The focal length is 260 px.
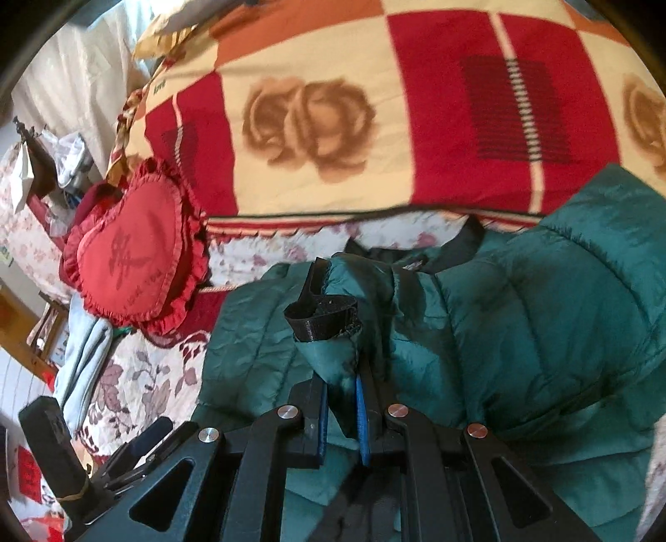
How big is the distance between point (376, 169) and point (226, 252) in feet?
0.98

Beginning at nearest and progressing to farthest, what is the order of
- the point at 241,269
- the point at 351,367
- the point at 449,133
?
the point at 351,367 → the point at 449,133 → the point at 241,269

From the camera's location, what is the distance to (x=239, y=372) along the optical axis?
0.772 ft

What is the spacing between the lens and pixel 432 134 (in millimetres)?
222

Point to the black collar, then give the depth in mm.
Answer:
(462, 246), 233 mm

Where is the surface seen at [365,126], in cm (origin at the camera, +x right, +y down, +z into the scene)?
(3.5, -19.5, 25.0)

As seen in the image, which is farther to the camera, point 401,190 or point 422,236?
point 422,236

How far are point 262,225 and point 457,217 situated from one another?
26.9 cm

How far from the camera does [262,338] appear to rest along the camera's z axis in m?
0.25

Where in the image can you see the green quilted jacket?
(520, 325)

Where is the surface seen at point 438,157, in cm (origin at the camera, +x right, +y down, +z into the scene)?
(11.0, -14.6, 22.9)

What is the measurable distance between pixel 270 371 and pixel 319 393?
0.14 meters

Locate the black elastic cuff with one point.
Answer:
(325, 319)

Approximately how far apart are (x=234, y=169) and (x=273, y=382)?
321 mm

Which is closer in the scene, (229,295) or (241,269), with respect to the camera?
(229,295)

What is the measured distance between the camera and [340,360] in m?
0.10

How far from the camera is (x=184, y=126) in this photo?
0.34m

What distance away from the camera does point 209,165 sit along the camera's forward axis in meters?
0.35

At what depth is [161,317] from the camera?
0.47 metres

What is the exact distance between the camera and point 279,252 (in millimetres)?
377
